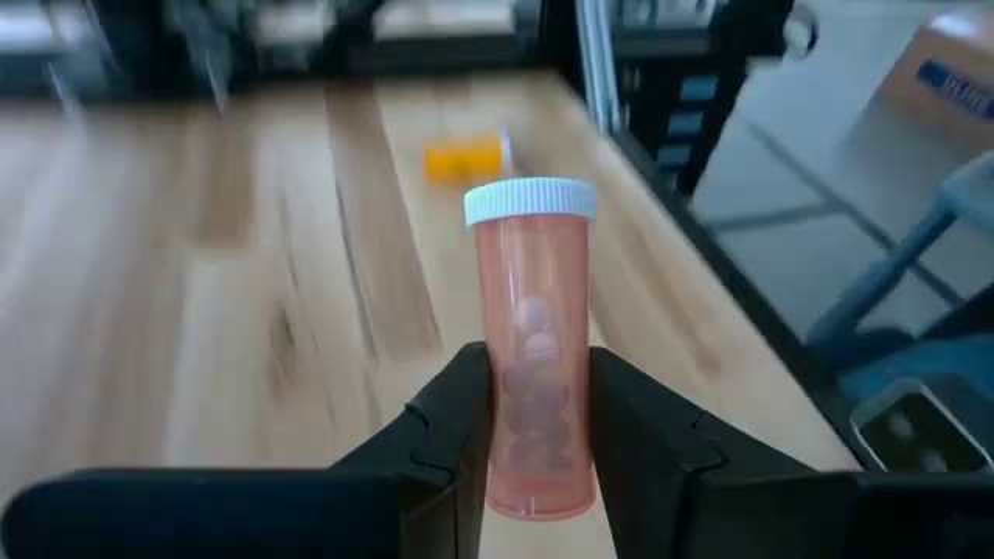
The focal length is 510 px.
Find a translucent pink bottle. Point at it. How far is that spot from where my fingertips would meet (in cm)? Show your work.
Where the fingertips would meet: at (547, 371), depth ≈ 11.0 cm
Translucent pink bottle: at (530, 215), depth ≈ 9.4 cm
Forward = object depth - fingertip depth = 9.4 - 11.0 = -1.6 cm
Right of the fingertips ≈ -0.5 cm
Down from the fingertips ≈ -3.2 cm
Total distance = sqrt(forward^2 + right^2 + down^2) = sqrt((-1.6)^2 + (-0.5)^2 + (-3.2)^2) = 3.6 cm
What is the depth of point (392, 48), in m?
0.476
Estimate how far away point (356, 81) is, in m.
0.463
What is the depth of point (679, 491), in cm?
6.3
